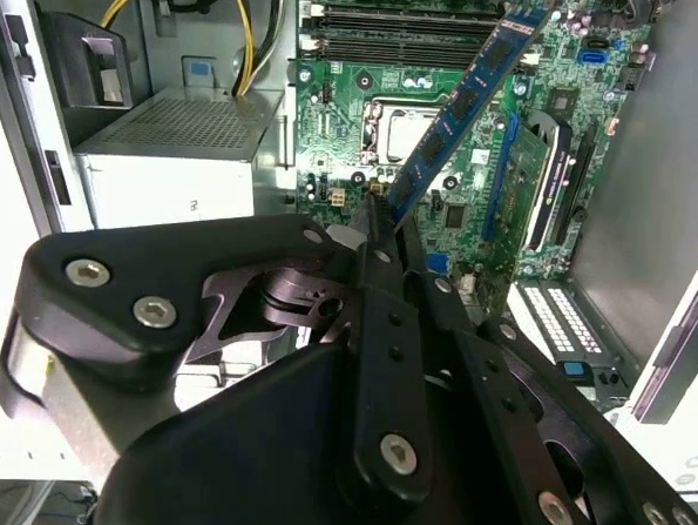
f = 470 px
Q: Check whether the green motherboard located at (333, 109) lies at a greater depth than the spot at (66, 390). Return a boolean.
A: True
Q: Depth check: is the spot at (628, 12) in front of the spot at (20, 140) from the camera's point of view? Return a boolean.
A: False
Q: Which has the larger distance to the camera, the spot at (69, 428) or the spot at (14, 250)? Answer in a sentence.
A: The more distant is the spot at (14, 250).
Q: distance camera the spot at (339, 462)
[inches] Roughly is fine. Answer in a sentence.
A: The camera is 3 inches from the spot at (339, 462).
